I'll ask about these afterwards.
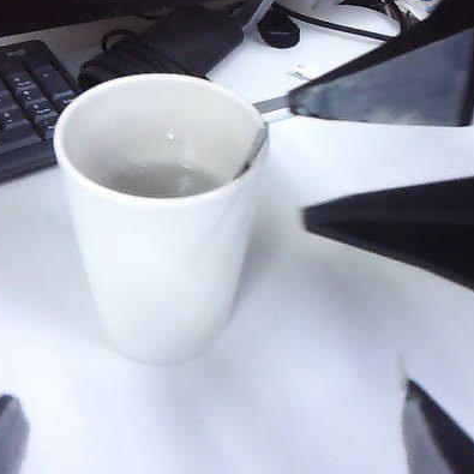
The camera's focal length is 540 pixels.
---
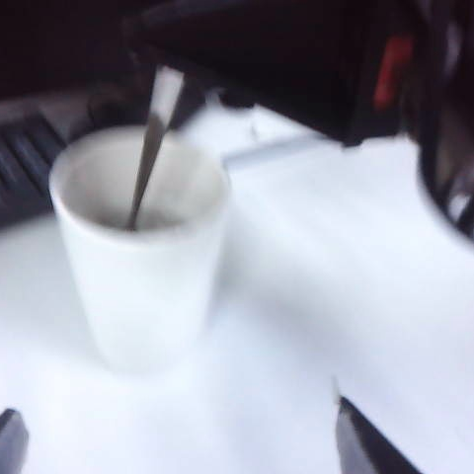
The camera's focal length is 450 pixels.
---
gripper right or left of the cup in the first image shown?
Right

